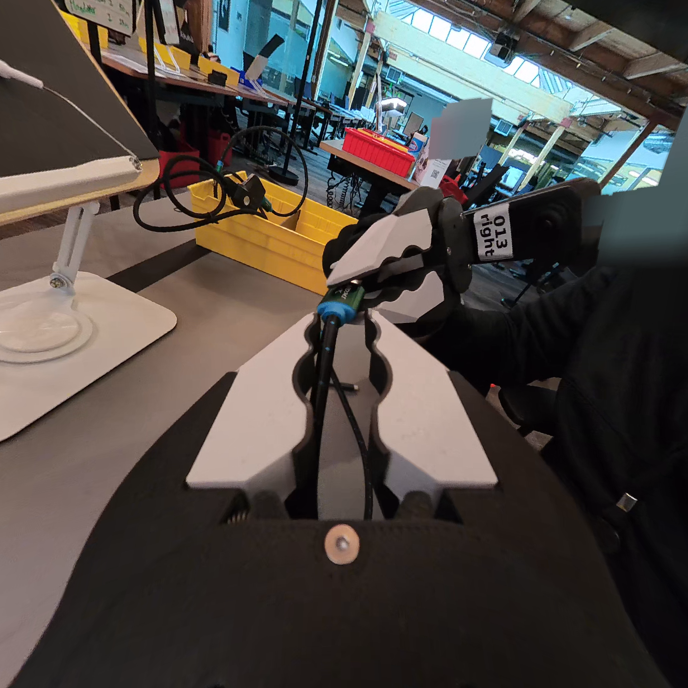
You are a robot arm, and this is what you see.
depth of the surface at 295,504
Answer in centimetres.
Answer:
~27 cm
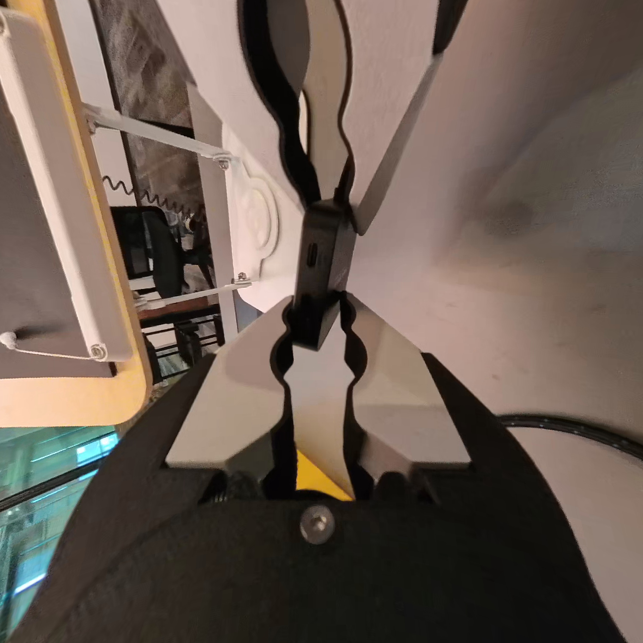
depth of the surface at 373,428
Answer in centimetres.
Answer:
~7 cm
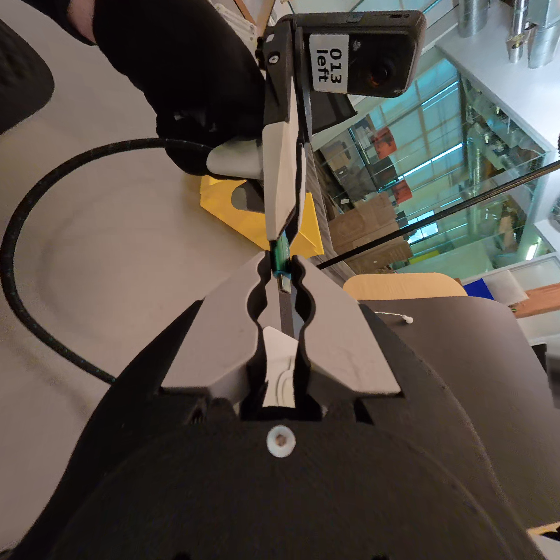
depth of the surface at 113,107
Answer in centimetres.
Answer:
~34 cm
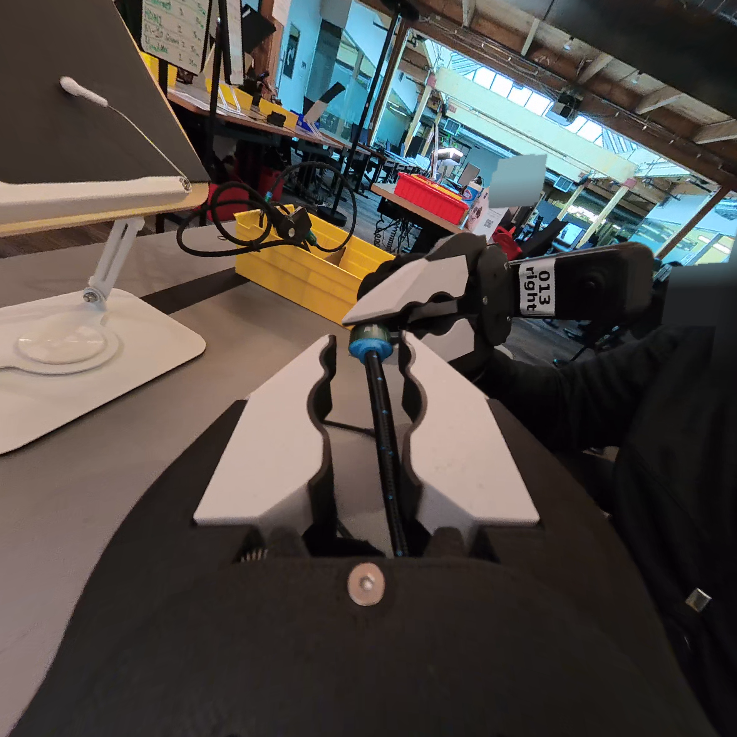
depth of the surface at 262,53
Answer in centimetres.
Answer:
~341 cm
